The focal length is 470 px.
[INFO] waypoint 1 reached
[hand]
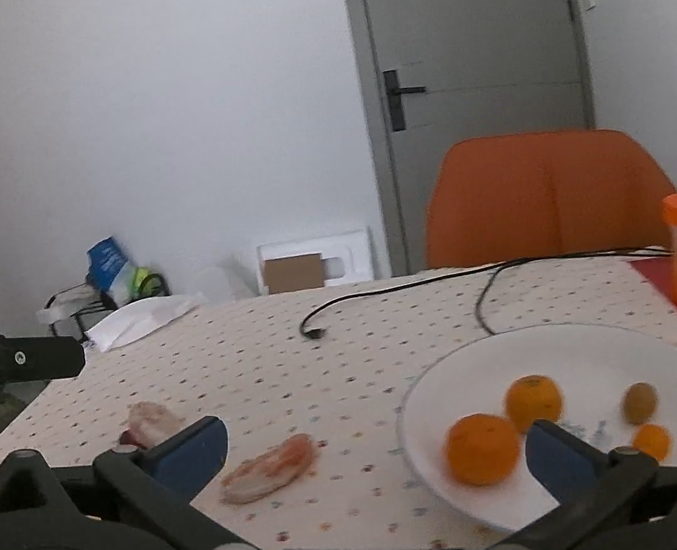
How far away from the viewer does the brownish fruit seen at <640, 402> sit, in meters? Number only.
0.236
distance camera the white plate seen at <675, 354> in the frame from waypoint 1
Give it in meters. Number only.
0.252
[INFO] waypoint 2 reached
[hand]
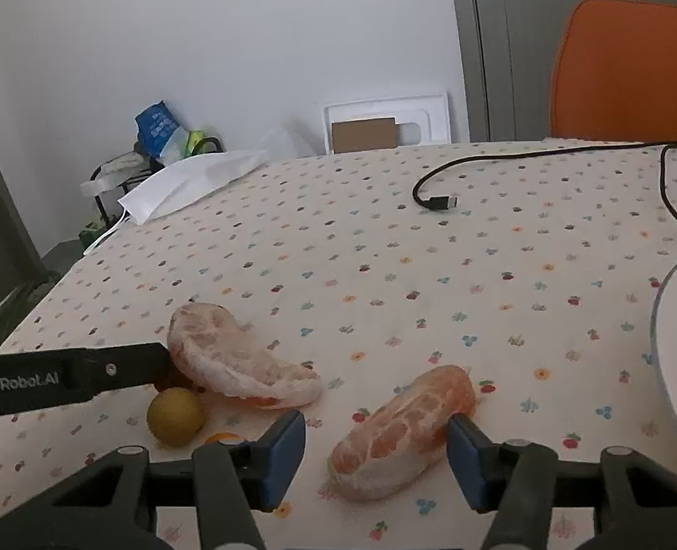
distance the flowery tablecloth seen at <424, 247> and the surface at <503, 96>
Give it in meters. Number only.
1.405
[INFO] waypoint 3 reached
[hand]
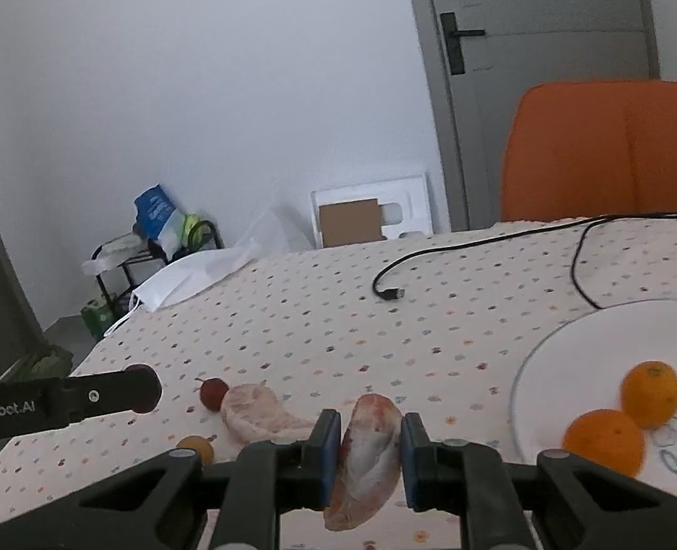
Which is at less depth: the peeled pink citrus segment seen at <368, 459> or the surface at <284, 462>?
surface at <284, 462>
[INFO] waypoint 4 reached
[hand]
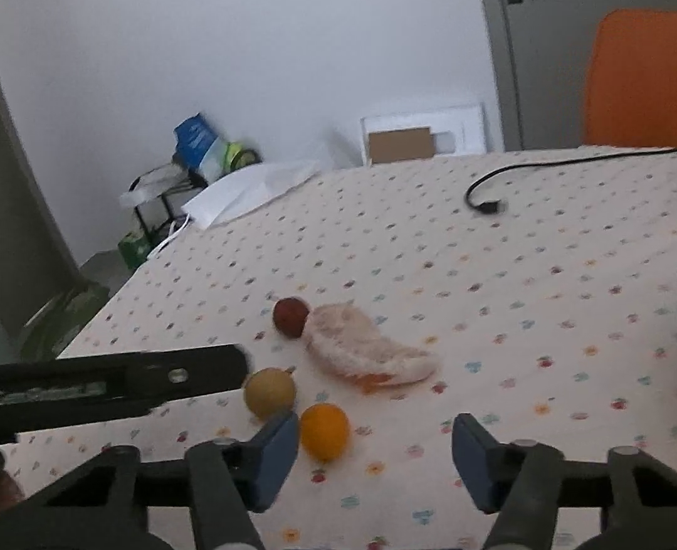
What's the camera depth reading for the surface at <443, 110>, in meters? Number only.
1.586
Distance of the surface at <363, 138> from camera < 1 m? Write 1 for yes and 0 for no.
0
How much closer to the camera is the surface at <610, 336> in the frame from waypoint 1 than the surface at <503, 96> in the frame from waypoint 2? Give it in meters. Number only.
1.165
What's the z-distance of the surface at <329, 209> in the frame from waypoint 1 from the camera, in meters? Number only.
1.811
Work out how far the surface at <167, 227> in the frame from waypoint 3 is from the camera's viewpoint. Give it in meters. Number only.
1.843
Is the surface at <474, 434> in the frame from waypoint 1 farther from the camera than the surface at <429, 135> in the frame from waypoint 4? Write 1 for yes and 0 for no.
0
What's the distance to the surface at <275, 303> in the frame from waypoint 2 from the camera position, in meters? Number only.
0.279
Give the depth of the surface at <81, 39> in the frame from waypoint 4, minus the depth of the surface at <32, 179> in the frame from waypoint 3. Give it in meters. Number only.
-0.304
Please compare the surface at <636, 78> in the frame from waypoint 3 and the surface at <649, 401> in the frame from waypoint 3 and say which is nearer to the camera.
surface at <649, 401> in the frame from waypoint 3
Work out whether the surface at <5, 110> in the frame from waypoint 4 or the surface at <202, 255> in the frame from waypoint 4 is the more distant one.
surface at <5, 110> in the frame from waypoint 4
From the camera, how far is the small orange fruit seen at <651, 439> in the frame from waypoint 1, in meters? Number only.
0.203
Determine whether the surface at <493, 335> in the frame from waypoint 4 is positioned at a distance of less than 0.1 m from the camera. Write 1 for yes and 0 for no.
0
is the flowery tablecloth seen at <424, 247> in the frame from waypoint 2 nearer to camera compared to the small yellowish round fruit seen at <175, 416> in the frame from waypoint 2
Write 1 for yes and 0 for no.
0
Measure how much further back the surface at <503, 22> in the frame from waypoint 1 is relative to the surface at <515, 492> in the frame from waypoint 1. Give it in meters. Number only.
1.260
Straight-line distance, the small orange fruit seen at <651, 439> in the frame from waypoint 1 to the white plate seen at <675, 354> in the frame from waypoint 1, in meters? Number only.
0.083
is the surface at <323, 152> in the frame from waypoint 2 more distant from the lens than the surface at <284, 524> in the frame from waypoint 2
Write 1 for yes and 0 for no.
1
